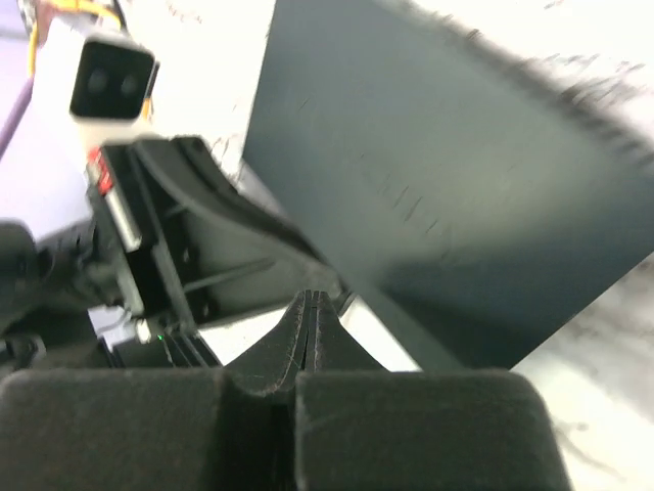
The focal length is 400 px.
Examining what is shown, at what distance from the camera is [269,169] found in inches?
7.73

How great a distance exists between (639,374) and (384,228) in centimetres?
8.9

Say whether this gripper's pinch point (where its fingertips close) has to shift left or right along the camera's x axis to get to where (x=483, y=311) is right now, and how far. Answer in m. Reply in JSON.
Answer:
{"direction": "right", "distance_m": 0.052}

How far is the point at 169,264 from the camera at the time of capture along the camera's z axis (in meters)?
0.189

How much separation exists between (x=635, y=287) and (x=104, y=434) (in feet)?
0.438

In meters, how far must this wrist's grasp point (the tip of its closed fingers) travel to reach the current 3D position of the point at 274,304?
0.053

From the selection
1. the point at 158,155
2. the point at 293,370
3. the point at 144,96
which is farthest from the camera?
the point at 144,96

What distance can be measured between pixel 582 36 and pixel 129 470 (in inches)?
5.39

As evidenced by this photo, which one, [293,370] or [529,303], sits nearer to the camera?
[293,370]

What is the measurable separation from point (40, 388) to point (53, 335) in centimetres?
27.5

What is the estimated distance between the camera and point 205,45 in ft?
0.873

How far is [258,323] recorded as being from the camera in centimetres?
31.3

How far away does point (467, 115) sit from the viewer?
0.110 m

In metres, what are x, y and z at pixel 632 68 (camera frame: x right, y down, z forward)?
(0.078, -0.046, 0.102)

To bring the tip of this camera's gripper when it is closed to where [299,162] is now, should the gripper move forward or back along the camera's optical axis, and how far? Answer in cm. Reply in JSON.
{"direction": "forward", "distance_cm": 2.5}

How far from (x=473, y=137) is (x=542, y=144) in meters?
0.018

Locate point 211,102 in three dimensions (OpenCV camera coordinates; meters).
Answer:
(-0.083, -0.102, 0.281)

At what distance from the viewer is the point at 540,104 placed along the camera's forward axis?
0.099 metres

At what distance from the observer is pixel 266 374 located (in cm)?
7.5

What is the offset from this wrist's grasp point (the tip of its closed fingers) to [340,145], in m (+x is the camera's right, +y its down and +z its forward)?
(0.010, -0.058, 0.002)

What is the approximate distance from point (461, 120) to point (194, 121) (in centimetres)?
24.9

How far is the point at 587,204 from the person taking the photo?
0.093 meters

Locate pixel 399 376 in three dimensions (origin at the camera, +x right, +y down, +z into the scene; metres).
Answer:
(0.006, 0.011, 0.034)

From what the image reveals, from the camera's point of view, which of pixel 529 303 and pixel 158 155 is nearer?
pixel 529 303

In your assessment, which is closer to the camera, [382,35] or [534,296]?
[534,296]

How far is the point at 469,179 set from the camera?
0.112m

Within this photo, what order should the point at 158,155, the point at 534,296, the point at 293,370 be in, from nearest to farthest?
the point at 293,370, the point at 534,296, the point at 158,155
